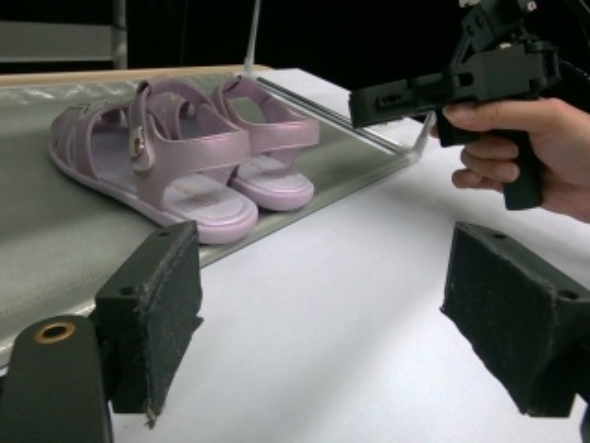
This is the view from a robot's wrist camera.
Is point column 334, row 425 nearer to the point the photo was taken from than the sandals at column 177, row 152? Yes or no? Yes.
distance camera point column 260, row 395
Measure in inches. Somewhere near 6.8 in.
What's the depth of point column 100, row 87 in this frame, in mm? 392 mm from the camera.
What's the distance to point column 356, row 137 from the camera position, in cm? I'd say 44.8 cm.
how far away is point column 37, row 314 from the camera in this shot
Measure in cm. It's about 17.7 cm away.
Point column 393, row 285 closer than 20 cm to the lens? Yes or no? No.
